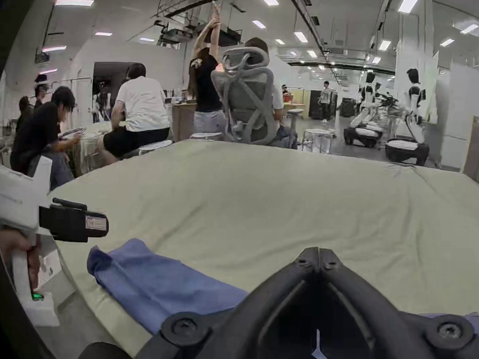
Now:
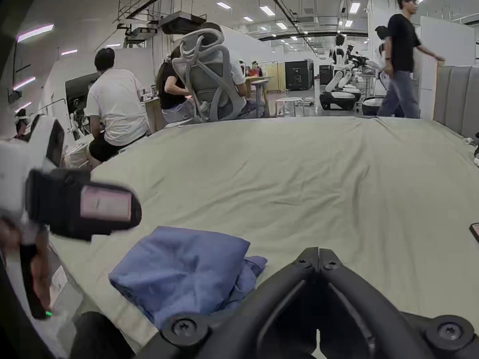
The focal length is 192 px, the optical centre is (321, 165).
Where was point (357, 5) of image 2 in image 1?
[387, 43]
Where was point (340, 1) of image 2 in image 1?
[371, 37]
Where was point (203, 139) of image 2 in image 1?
[239, 163]
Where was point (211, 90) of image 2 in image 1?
[248, 111]
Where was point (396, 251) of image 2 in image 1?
[458, 308]
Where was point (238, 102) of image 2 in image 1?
[273, 127]
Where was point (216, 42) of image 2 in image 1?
[262, 63]
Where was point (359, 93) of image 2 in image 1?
[381, 132]
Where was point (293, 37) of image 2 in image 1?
[321, 66]
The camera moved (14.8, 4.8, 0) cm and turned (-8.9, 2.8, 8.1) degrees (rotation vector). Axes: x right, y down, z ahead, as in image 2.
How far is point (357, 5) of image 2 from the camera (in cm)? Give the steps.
Match in image 1: (387, 43)
Lens distortion: too large to triangulate
Depth ≈ 501.0 cm
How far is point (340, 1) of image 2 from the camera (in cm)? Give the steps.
Match in image 1: (371, 37)
Lens distortion: too large to triangulate
Depth ≈ 554.6 cm
